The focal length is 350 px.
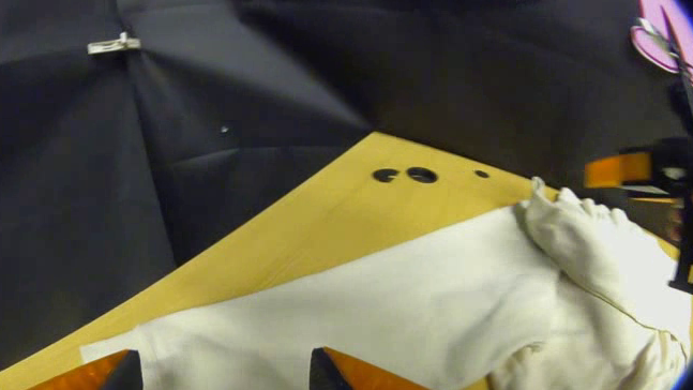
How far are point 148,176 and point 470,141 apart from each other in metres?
0.630

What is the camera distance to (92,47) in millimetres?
431

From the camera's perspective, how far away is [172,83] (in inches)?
22.14

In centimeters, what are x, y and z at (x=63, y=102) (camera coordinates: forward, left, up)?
(42.1, 46.7, 19.6)

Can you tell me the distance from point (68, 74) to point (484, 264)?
0.712 meters

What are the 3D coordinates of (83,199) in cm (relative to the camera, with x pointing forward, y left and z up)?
(49.6, 48.0, -0.7)

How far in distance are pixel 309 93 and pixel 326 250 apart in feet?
1.334

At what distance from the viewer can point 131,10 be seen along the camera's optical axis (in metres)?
0.459

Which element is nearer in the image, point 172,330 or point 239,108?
point 172,330

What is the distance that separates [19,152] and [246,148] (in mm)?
452

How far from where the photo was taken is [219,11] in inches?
21.23

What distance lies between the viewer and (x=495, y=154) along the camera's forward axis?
1.985 ft

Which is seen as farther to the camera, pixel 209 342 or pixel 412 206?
pixel 412 206

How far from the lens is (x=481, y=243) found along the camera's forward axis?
0.419m

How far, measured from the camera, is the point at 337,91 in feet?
2.146

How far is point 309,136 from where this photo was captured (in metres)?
0.701

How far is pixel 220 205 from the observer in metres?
0.692

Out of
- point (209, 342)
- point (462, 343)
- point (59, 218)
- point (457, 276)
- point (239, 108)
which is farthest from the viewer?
point (239, 108)

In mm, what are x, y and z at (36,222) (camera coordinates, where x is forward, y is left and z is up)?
(428, 545, -55)

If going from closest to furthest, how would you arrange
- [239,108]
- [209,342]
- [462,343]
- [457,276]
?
1. [209,342]
2. [462,343]
3. [457,276]
4. [239,108]

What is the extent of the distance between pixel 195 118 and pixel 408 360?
0.598m

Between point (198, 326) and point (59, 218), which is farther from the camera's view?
point (59, 218)

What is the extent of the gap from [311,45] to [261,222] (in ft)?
1.304
